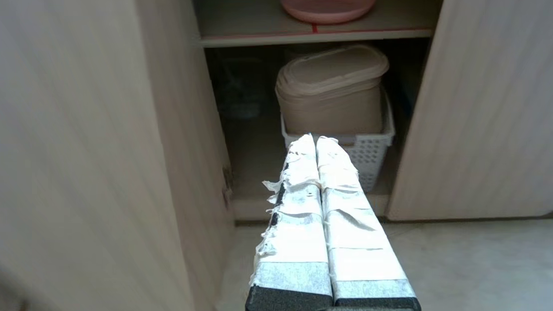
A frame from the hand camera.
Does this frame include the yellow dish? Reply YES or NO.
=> NO
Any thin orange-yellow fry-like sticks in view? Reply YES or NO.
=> NO
